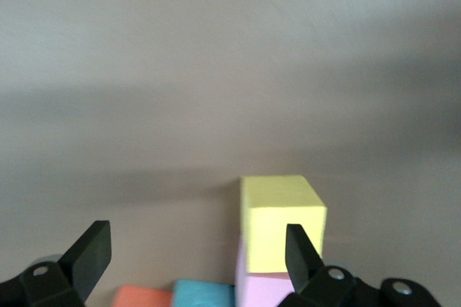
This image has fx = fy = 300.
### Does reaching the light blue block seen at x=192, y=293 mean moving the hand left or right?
Left.

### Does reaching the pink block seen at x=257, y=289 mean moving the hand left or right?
Right.

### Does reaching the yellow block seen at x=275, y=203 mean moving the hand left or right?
Right.

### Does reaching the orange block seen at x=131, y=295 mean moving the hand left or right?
Left.

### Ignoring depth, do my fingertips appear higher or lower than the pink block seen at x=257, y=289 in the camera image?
Higher.

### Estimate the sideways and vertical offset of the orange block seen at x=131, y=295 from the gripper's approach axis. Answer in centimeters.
8.1 centimeters left and 12.9 centimeters down.

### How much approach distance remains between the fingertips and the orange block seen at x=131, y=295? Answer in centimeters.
Roughly 13.6 centimeters.

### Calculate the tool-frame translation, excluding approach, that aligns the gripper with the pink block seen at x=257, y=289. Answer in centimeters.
4.3 centimeters right and 8.2 centimeters down.

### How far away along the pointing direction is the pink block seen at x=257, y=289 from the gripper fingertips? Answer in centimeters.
Roughly 7.7 centimeters.

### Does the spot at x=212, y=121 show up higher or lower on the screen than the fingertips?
Higher.

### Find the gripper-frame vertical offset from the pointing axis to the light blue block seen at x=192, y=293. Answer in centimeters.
12.2 centimeters down.

